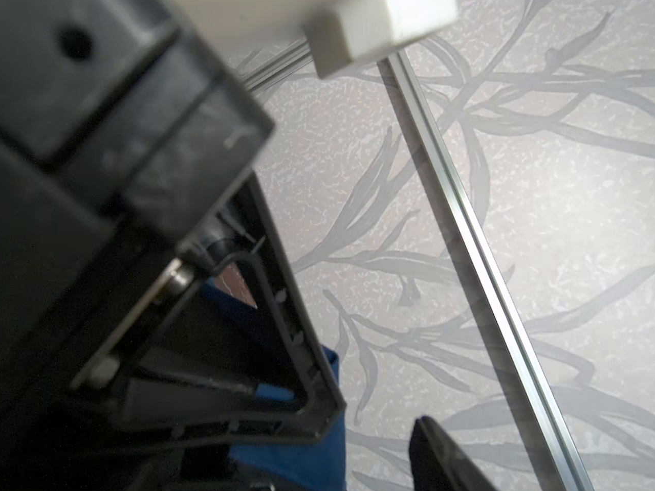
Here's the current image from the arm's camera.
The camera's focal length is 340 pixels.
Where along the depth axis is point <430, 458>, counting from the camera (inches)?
3.3 inches.

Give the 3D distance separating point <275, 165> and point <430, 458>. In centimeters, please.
67.5 centimeters.

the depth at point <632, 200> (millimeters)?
521 millimeters.

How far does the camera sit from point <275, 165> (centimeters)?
71.3 centimeters.

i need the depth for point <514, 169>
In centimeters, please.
57.4 centimeters.

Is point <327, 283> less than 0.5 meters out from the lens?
No.

